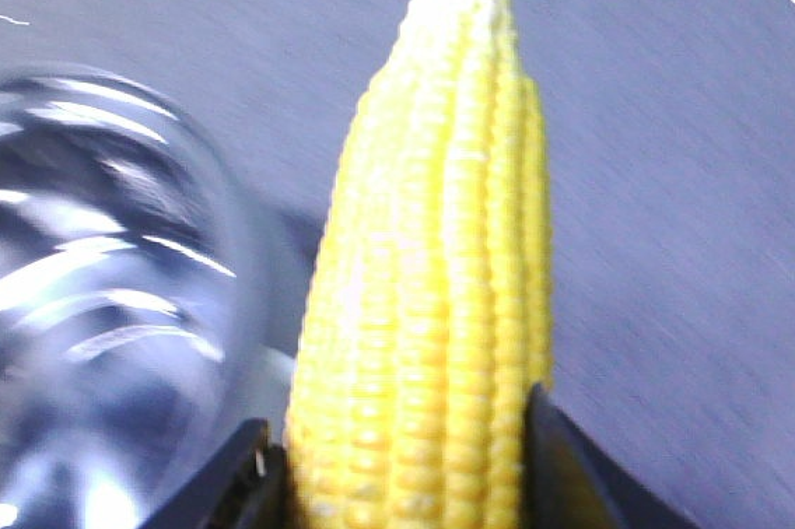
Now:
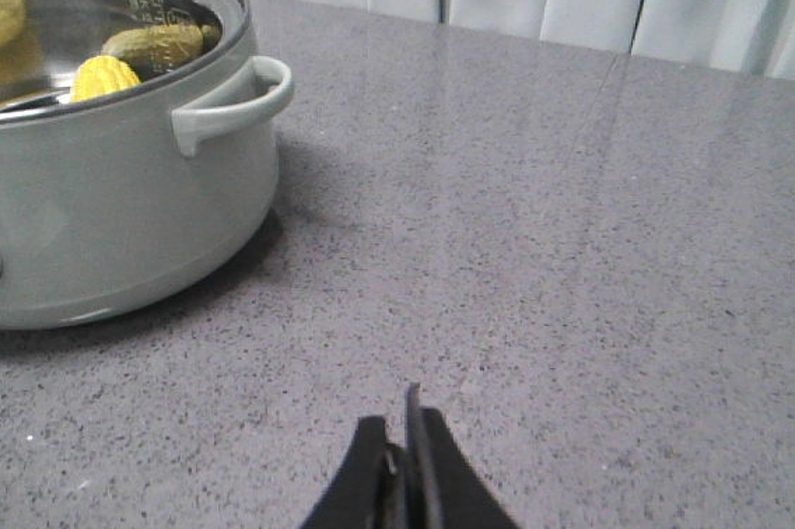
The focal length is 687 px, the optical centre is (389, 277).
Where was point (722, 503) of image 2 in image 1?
out of view
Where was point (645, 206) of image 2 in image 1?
out of view
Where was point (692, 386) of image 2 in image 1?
out of view
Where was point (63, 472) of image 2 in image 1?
out of view
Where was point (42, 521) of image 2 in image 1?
out of view
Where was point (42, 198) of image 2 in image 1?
out of view
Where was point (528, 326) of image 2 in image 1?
out of view
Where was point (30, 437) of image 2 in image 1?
out of view
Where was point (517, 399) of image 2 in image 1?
out of view
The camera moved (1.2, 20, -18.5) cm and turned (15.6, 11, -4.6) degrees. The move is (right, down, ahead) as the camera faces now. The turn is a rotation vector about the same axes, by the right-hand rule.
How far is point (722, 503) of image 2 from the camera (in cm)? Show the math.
Same point in image 1: out of view, so can't triangulate
Estimated depth: about 30.5 cm
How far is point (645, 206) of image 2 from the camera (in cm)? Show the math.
Same point in image 1: out of view, so can't triangulate
Estimated depth: about 48.4 cm
